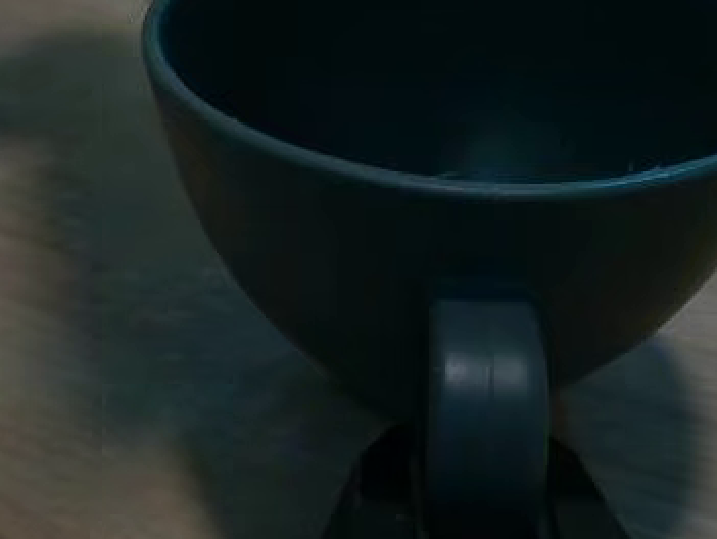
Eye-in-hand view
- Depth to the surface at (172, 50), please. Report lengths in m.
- 0.118 m.
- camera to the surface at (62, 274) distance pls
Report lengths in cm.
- 18.9 cm.
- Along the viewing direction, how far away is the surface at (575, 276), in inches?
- 3.5 in.
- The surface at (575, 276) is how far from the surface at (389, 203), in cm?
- 2.2 cm.
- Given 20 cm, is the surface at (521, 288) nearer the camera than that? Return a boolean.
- True
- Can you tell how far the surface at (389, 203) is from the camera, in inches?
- 3.3 in.
